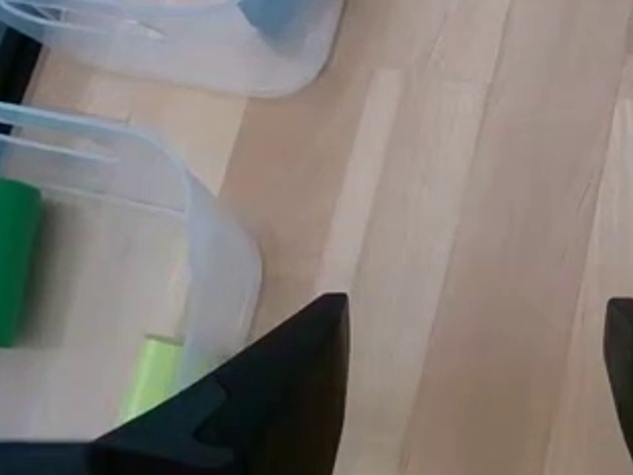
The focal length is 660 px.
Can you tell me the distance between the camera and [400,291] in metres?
0.241

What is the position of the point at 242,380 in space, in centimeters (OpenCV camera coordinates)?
(-0.8, 1.6, 7.6)

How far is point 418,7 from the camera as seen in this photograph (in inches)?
10.22

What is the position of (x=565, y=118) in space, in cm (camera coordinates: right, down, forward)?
(9.4, -4.5, 23.7)

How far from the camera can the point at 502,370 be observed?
8.92 inches

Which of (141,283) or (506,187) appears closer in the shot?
(506,187)

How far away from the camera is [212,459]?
2.35 inches

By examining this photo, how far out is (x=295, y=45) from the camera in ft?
0.856

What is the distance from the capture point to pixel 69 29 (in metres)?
0.253

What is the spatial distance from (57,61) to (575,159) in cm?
22.1

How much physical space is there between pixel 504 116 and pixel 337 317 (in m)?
0.170

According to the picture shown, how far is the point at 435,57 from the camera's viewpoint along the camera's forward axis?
254 mm

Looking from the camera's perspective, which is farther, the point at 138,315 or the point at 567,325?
the point at 138,315

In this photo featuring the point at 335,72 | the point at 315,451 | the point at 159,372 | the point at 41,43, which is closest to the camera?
the point at 315,451

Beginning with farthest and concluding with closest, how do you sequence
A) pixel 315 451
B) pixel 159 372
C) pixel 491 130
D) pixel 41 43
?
pixel 41 43
pixel 491 130
pixel 159 372
pixel 315 451

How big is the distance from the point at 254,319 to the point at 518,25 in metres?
0.153

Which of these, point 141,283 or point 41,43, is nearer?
point 141,283

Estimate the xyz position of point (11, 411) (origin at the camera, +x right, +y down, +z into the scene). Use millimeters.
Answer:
(-115, 66, 269)

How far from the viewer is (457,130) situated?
0.809ft

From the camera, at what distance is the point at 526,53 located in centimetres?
24.5

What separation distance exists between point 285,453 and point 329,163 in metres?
0.191

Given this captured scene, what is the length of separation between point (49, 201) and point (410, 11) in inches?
6.56

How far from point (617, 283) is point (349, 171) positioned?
10.7 cm
